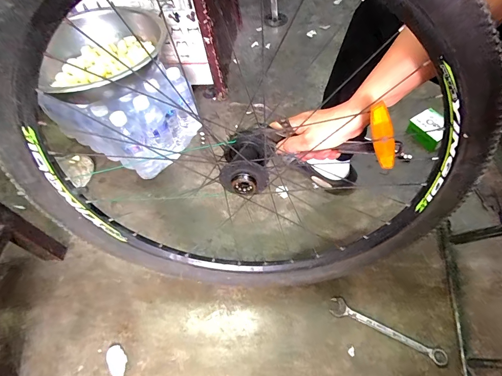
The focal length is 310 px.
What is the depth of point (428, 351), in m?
0.58
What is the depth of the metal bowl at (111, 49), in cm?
74.9
